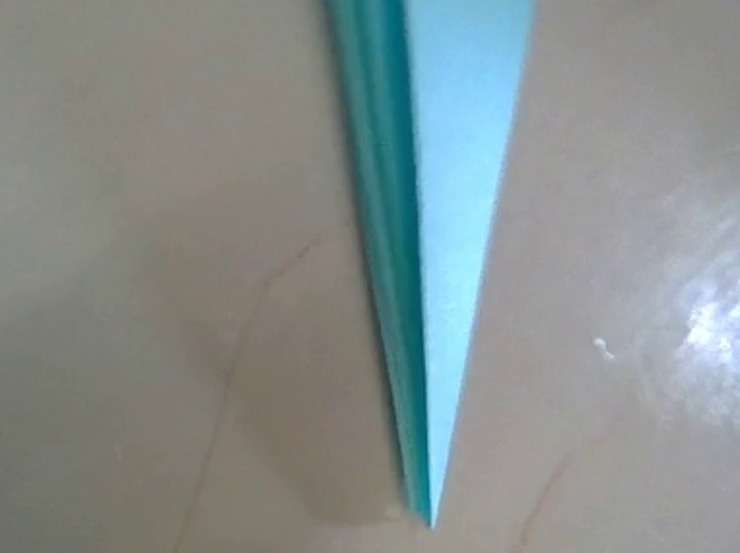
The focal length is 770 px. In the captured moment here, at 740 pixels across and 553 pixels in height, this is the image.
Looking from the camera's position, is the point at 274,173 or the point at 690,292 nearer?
the point at 274,173

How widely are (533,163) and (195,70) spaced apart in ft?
0.17

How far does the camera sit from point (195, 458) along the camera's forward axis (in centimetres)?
8.9

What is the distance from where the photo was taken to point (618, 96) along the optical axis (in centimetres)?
11.6

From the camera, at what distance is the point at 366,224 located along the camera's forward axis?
3.74 inches

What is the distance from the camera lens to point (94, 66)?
0.07 m

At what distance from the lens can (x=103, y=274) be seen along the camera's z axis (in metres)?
0.08

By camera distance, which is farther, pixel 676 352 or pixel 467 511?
pixel 676 352

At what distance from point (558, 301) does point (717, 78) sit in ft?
0.16

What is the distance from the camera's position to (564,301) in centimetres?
11.8

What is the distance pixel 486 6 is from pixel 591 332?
2.15 inches

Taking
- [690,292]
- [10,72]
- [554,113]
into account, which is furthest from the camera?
[690,292]

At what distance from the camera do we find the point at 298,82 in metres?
0.09

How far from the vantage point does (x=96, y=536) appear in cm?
8.4

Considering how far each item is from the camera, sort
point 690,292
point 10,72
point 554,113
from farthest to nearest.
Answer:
point 690,292 → point 554,113 → point 10,72

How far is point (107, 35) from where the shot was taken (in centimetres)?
7.5

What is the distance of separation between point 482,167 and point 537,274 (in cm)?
2.1

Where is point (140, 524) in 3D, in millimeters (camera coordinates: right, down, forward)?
(-26, 29, 86)

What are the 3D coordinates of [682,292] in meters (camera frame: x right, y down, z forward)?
(0.056, 0.003, 0.135)

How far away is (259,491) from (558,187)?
6.0cm

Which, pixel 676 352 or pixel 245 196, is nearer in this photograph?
pixel 245 196

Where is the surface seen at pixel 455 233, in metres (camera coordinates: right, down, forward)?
(0.011, -0.006, 0.102)

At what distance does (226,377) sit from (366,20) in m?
0.04
